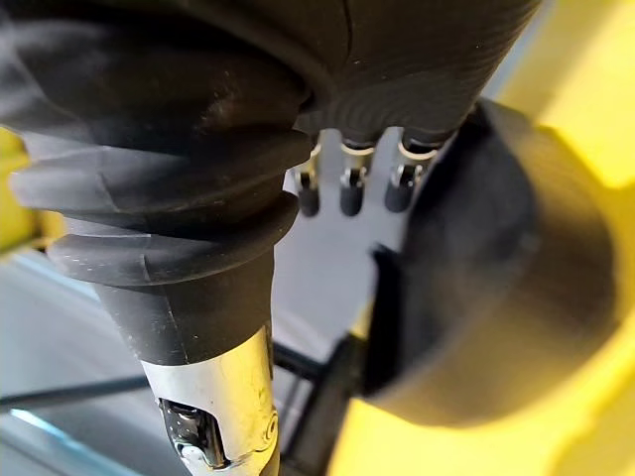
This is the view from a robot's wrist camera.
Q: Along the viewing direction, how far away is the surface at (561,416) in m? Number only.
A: 0.128
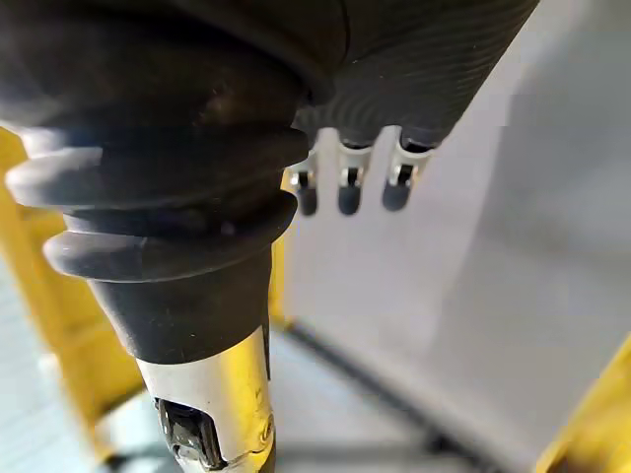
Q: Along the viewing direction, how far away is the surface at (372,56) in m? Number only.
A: 0.062
